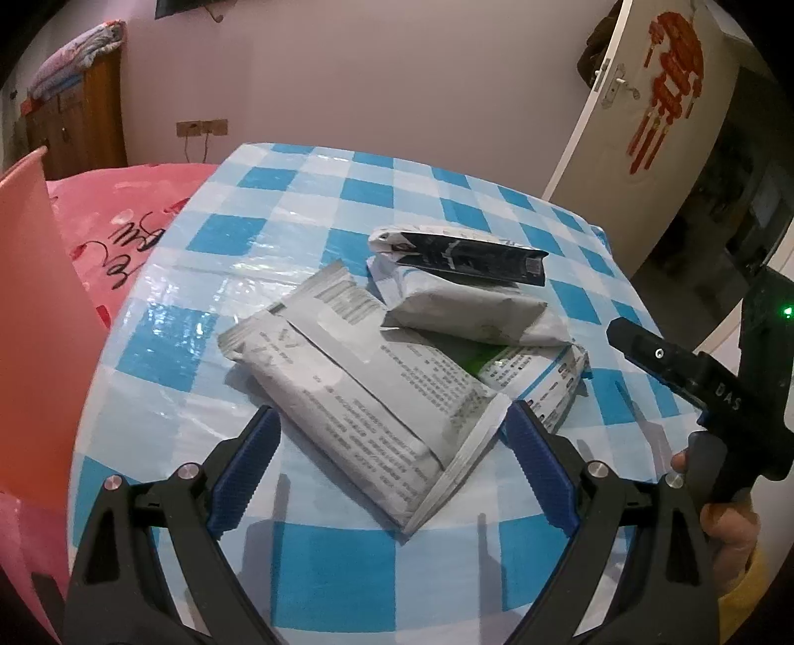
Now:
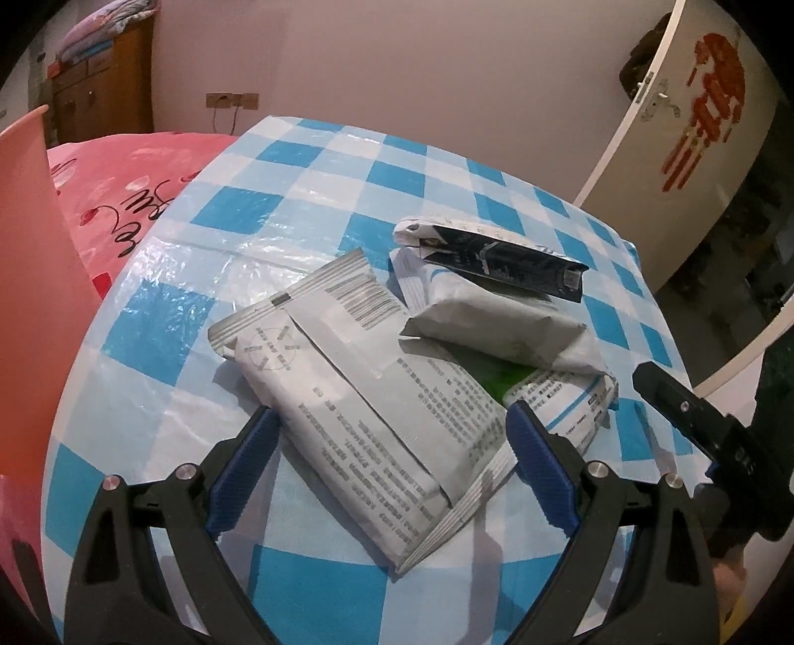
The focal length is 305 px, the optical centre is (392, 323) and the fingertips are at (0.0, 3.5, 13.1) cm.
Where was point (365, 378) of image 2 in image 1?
[356, 364]
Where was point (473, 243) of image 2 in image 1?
[439, 244]
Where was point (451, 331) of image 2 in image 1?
[425, 319]
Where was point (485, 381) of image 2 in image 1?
[461, 360]
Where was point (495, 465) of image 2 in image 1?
[479, 432]
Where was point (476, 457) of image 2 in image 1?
[459, 424]
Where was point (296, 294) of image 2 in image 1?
[289, 303]
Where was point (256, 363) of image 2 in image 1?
[263, 361]
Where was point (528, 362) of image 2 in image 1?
[498, 341]
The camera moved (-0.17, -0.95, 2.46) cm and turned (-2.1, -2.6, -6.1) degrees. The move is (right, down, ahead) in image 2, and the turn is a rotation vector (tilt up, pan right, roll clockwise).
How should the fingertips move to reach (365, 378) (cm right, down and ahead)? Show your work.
Same point in image 1: (356, 364)
Lens distortion: small
With the camera's turn undone = (356, 364) rotated by (2.1, 2.6, 6.1) degrees = (367, 349)
Shift in y = 349 - 378 = -29 px
Pixels from centre = 349 - 323 = 26 px
Depth = (focal length * move down - pixels from centre * move ahead) / shift = (305 * (-0.95) - 26 * 2.46) / (-29) = (-289.75 - 63.96) / (-29) = -353.71 / (-29) = 12.2 cm
Right of the camera = (x - centre x) * depth / focal length = (365 - 392) * 12.2 / 305 = -1.1 cm
Down from the camera = (y - centre y) * depth / focal length = (378 - 323) * 12.2 / 305 = 2.2 cm
From the fingertips = (right, down, depth) - fingertips = (-1.1, 2.2, 12.2) - (0.0, 3.5, 13.1) = (-1.1, -1.3, -0.9) cm
Between the fingers? maybe
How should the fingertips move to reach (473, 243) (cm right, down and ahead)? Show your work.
Same point in image 1: (439, 244)
Lens distortion: too large to triangulate
Estimated depth ~ 17.2 cm
Right of the camera ~ 4.8 cm
Down from the camera ~ -4.7 cm
From the fingertips = (right, down, depth) - fingertips = (4.8, -4.7, 17.2) - (0.0, 3.5, 13.1) = (4.8, -8.2, 4.1) cm
Between the fingers? no
